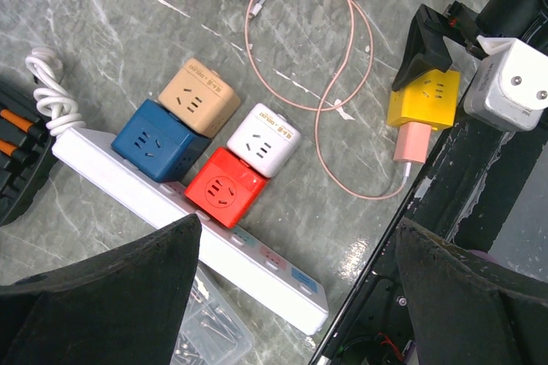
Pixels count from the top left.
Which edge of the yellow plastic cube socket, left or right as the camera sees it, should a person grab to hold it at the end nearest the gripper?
Left

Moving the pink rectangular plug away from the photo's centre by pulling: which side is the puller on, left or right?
Right

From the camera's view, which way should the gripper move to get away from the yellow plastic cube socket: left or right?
Left

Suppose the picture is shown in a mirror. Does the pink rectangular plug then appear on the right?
No

